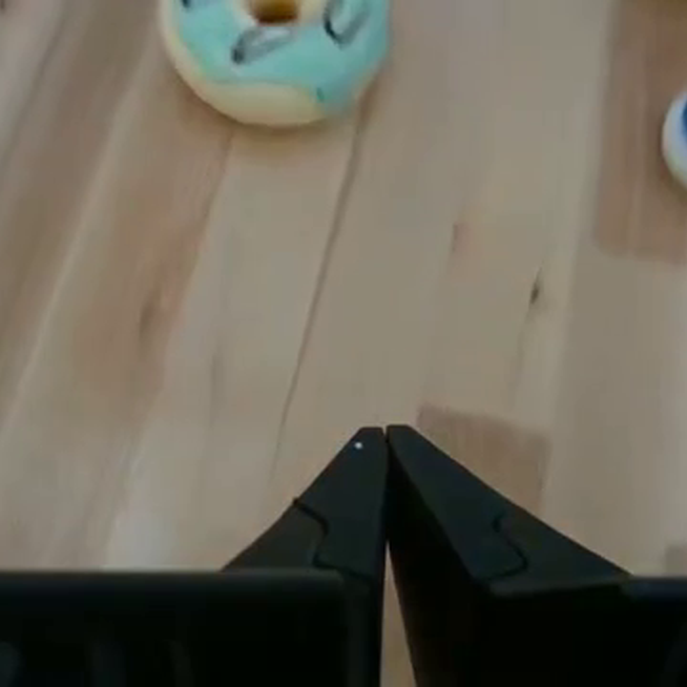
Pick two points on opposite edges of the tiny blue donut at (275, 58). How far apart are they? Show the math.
True size ≈ 7.3 cm
Edge pixels: (172, 63), (380, 63)
Size in pixels = 380 - 172 = 208 px
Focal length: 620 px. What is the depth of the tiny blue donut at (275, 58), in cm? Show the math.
Depth = focal length · true size / size in pixels = 620 · 7.3 / 208 = 21.8 cm
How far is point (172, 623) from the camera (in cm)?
3.6
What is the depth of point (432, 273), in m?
0.223
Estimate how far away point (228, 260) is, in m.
0.219
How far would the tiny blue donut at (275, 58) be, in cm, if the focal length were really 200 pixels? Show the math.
Depth = focal length · true size / size in pixels = 200 · 7.3 / 208 = 7.0 cm
